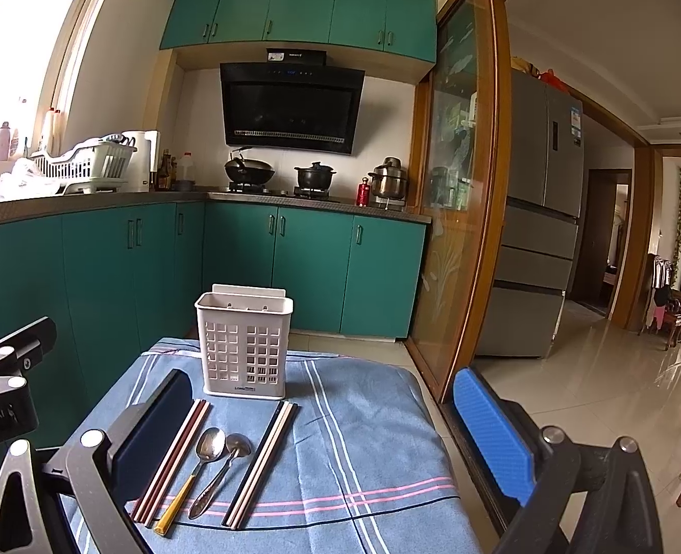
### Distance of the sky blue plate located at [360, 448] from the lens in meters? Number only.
sky blue plate not visible

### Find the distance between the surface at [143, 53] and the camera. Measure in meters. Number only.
1.272

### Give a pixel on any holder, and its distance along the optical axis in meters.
[245, 345], 0.450 metres

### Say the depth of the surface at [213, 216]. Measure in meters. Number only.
1.659

